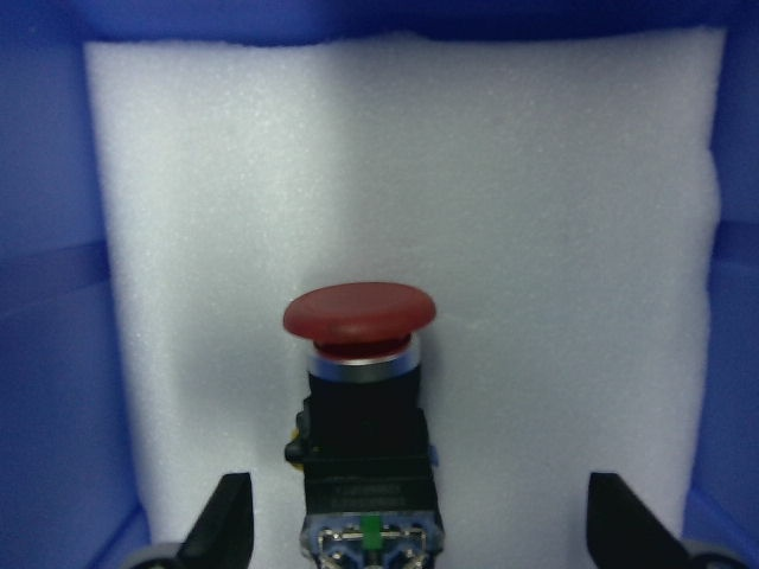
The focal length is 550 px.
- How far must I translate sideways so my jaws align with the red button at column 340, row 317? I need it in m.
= left by 0.022
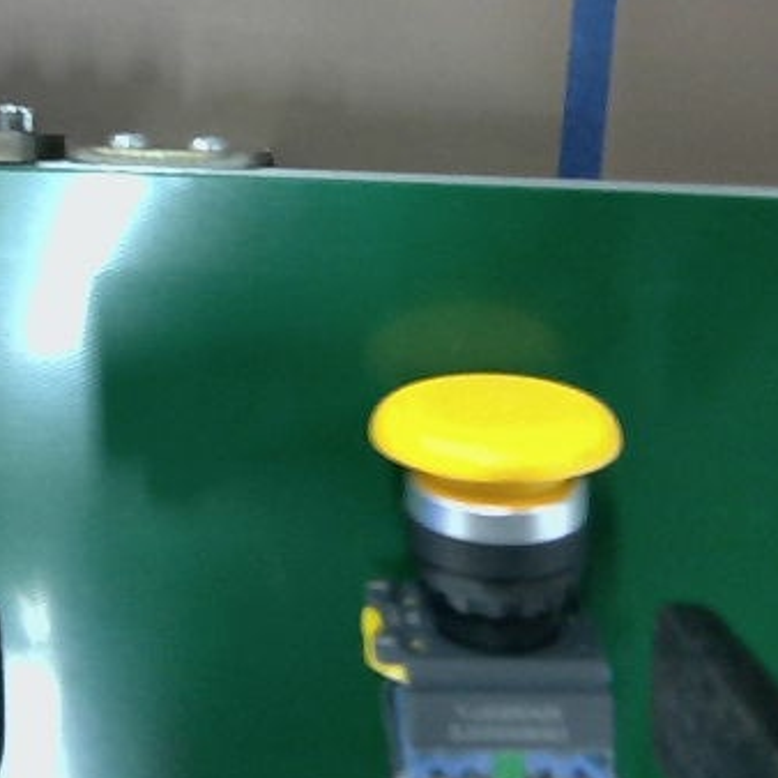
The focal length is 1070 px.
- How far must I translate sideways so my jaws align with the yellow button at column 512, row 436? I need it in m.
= right by 0.030
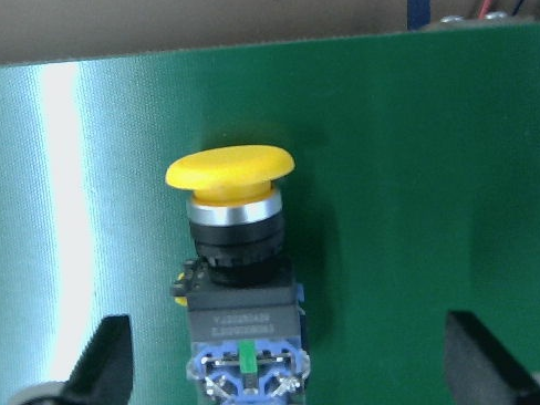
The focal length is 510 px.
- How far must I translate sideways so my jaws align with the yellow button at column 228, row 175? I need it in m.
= left by 0.017
